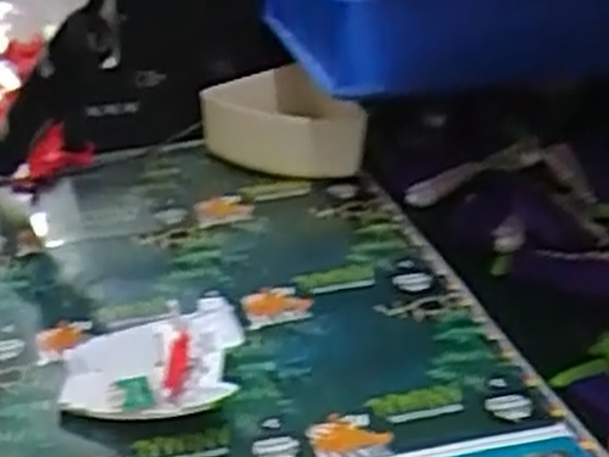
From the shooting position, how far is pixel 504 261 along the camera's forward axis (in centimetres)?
72.4

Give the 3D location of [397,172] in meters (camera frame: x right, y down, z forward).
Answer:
(0.084, -0.050, 0.934)

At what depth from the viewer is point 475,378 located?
0.61 meters

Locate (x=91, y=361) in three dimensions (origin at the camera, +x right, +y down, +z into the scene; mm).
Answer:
(-133, 82, 586)

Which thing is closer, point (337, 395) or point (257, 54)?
point (337, 395)

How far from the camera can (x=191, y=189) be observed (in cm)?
80.1

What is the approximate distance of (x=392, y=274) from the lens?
27.83 inches

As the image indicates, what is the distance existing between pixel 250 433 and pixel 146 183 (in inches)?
12.31

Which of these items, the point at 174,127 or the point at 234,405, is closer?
the point at 234,405

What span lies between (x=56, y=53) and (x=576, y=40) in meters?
0.39

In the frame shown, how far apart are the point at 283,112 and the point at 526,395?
0.32 meters

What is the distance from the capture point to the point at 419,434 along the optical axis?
0.57 meters

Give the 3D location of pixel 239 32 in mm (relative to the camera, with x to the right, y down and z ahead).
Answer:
(-56, -161, 825)

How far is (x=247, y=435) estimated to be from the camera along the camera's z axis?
555mm

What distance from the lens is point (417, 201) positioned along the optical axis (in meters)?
0.82

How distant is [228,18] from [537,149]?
0.901ft

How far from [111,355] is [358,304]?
7.23 inches

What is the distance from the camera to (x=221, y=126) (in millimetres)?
816

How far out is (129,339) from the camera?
0.60 m

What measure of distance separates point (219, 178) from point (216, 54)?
0.10 m
